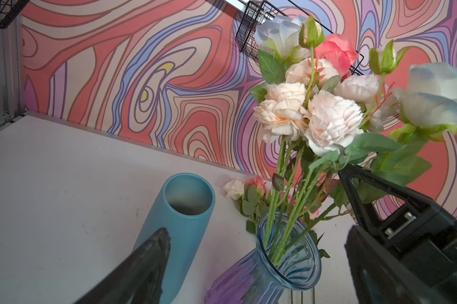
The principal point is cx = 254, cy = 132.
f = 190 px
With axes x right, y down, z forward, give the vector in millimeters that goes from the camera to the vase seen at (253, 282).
-4, 198, 266
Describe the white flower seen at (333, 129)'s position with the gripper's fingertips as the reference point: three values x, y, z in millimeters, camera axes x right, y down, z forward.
76, -52, 93
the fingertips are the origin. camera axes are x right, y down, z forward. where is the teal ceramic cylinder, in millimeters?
-101, 43, 195
